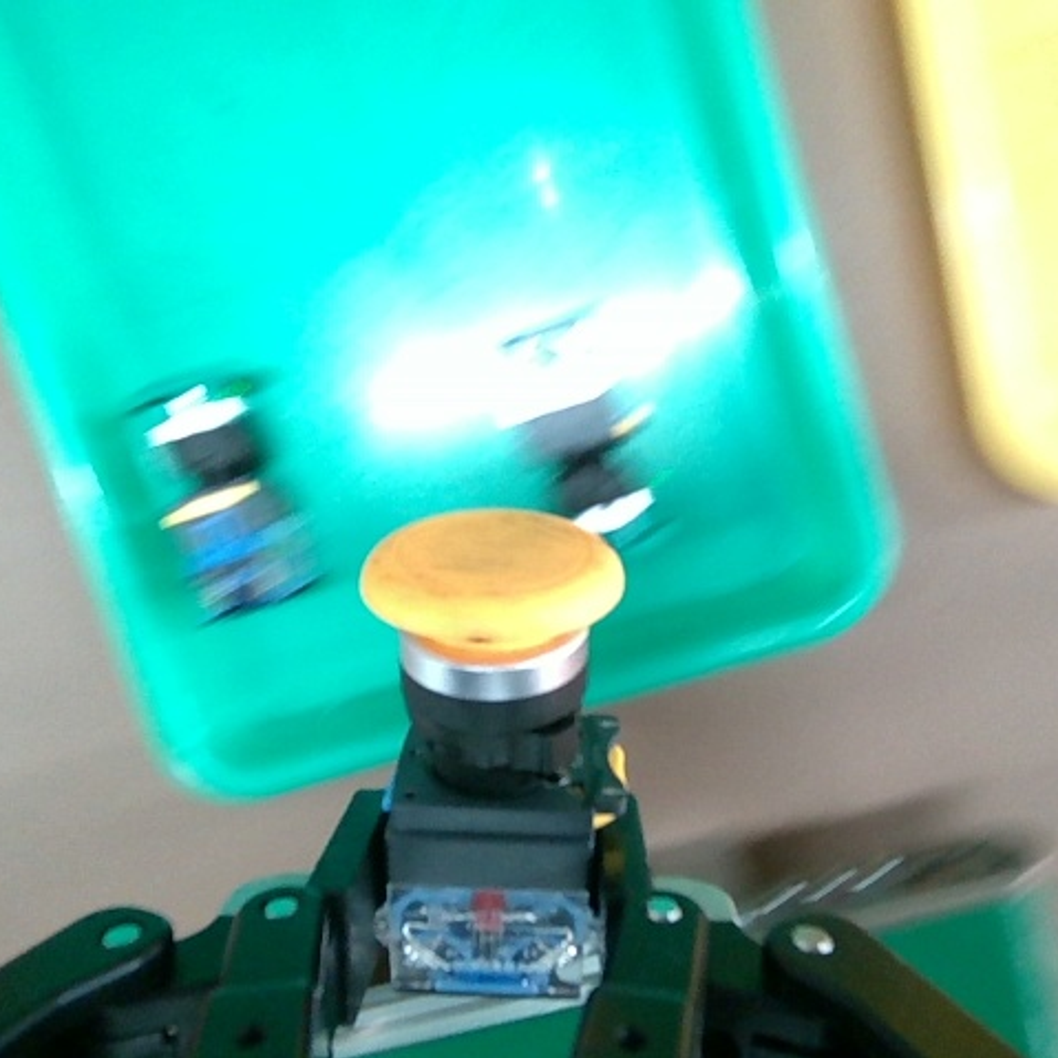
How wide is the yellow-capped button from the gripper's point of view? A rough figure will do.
~41 millimeters.
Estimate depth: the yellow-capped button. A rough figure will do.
~130 millimeters.
